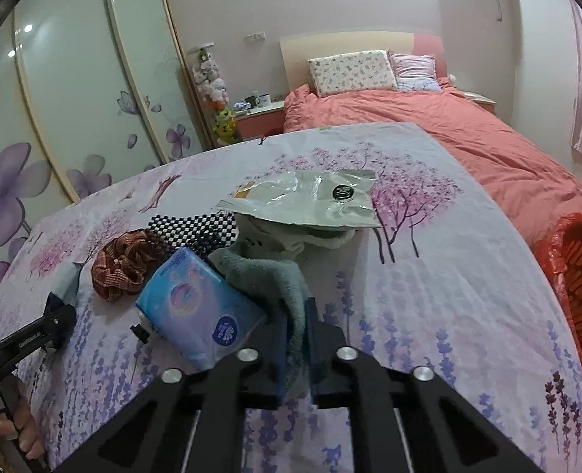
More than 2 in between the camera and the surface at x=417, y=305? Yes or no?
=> Yes.
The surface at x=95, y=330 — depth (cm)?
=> It's roughly 16.4 cm from the lens.
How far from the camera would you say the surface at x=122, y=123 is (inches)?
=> About 41.4 in.
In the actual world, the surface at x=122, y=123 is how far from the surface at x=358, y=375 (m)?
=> It's about 1.553 m.
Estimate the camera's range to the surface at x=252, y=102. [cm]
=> I'd say 182.3 cm.
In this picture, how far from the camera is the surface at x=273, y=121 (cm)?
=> Its depth is about 173.7 cm.
